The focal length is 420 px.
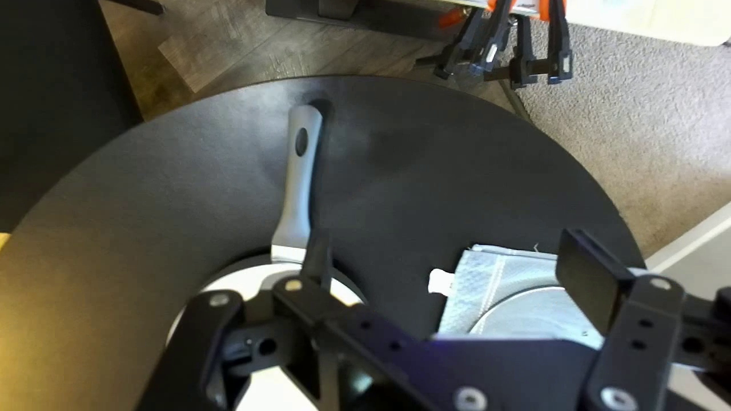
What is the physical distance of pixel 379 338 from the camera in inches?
3.44

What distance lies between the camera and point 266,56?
48.59 inches

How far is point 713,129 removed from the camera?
1.465 meters

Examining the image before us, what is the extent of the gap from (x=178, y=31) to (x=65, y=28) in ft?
1.755

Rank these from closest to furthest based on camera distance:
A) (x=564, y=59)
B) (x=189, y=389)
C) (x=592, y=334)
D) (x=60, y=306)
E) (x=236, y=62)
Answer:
(x=189, y=389), (x=564, y=59), (x=60, y=306), (x=592, y=334), (x=236, y=62)

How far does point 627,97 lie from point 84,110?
4.985 ft

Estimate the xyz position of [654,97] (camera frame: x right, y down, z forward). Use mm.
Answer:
(959, -362, 1402)

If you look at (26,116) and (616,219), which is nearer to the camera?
(616,219)

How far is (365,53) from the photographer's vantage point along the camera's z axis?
1.261m

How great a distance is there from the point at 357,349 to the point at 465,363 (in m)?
0.022

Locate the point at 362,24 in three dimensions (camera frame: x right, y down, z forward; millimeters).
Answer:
(-12, -508, 1172)

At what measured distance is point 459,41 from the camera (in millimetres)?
537

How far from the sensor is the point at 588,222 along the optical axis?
0.609 m

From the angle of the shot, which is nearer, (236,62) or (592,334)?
(592,334)

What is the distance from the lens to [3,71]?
672 mm

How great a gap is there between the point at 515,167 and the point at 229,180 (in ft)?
1.247

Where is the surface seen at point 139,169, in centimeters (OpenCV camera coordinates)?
(-27.9, -4.5, 51.5)

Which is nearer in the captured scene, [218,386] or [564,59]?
[218,386]

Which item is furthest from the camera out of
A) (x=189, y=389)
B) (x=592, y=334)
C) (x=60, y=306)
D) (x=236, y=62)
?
(x=236, y=62)

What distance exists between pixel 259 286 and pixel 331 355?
0.426 meters

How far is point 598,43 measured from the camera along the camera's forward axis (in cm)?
132.5

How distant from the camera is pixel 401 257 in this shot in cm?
58.8

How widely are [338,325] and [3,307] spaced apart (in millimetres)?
668
